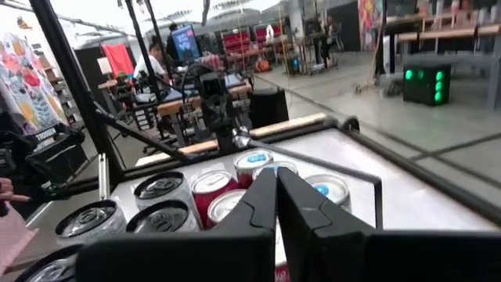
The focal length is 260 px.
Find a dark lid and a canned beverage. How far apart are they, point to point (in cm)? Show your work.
Dark lid: at (157, 186), depth ≈ 27.6 cm
Canned beverage: at (253, 159), depth ≈ 33.9 cm
Offset in the image plane ≈ 10.7 cm
Depth offset = 33.9 - 27.6 = 6.3 cm
Straight-line distance = sqrt(offset in the image plane^2 + depth offset^2) = sqrt(10.7^2 + 6.3^2) = 12.4 cm
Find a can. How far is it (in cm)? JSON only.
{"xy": [167, 216], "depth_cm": 22.4}
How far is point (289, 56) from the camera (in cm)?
541.3
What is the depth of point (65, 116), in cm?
364.2
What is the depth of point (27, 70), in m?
3.241
